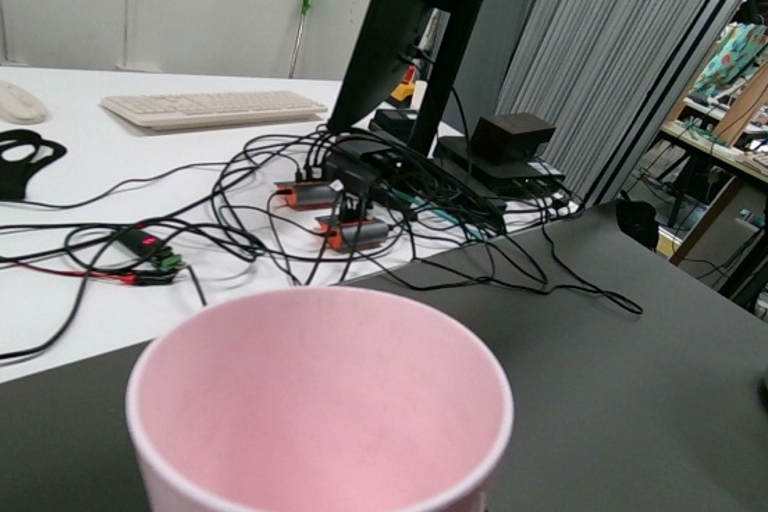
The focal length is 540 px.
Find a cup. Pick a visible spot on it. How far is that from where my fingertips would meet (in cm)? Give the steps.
Where the fingertips would meet: pixel (329, 511), depth ≈ 16.4 cm
Cup: pixel (320, 430), depth ≈ 15.0 cm
Ahead = object depth - fingertip depth = 15.0 - 16.4 = -1.4 cm
Right of the fingertips ≈ -0.2 cm
Down from the fingertips ≈ -2.8 cm
Straight-line distance = √(ahead² + right² + down²) = √((-1.4)² + (-0.2)² + (-2.8)²) = 3.1 cm
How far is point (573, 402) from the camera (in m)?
0.644
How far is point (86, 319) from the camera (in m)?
0.528
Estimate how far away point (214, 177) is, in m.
0.828
